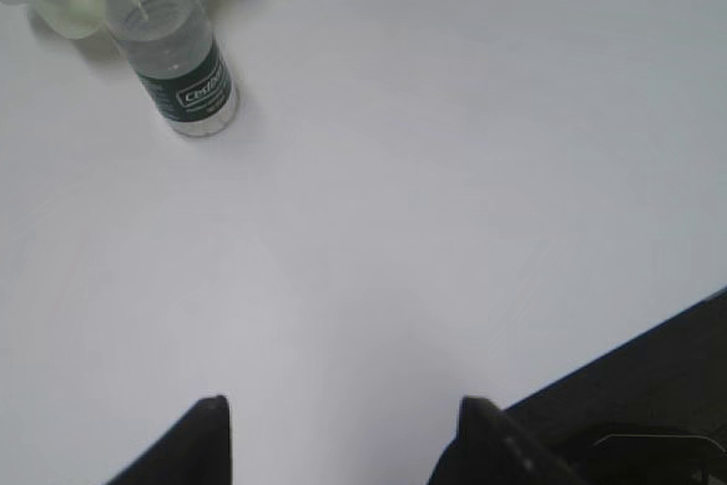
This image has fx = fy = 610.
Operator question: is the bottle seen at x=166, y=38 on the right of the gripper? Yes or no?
No
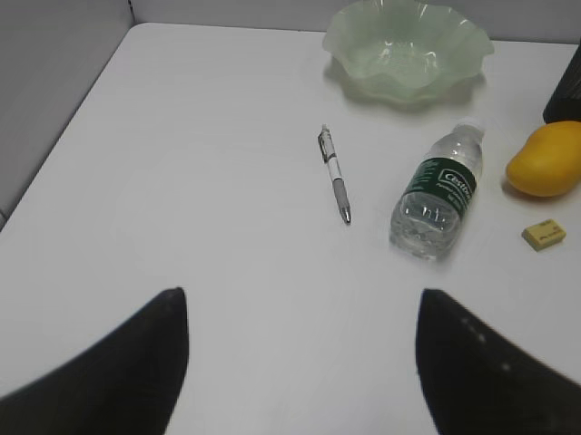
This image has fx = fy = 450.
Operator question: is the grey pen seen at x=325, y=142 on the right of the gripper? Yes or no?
Yes
